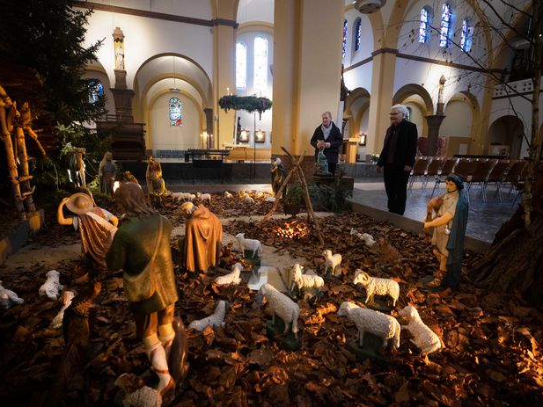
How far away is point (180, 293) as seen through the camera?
2989 mm

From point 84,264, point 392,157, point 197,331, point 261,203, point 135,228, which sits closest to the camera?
point 135,228

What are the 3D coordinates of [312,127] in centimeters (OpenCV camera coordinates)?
(123, -224, 875)

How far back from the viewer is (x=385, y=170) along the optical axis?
602 centimetres

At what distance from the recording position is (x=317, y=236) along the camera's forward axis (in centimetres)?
483

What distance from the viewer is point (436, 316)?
2.73m

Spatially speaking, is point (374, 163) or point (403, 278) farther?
point (374, 163)

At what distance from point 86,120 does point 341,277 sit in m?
6.73

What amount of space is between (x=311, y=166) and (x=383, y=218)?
9.87ft

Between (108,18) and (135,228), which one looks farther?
(108,18)

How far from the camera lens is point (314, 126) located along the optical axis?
8760mm

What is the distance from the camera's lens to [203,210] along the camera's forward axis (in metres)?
3.29

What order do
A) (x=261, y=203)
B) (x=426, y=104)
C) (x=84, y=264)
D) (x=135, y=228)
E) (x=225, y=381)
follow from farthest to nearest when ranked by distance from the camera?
(x=426, y=104), (x=261, y=203), (x=84, y=264), (x=225, y=381), (x=135, y=228)

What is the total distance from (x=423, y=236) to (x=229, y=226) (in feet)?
11.2

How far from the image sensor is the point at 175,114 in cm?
2759

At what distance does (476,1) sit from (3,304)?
16.9ft

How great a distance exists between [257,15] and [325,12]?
60.4 ft

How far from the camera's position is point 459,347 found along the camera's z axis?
7.65 ft

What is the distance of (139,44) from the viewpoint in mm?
16348

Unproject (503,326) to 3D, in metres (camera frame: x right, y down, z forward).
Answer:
(2.00, 1.06, 2.54)

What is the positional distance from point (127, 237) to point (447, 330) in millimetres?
2608

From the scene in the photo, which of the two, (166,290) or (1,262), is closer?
(166,290)

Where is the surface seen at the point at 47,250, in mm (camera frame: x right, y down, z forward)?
(-3097, 656, 4101)
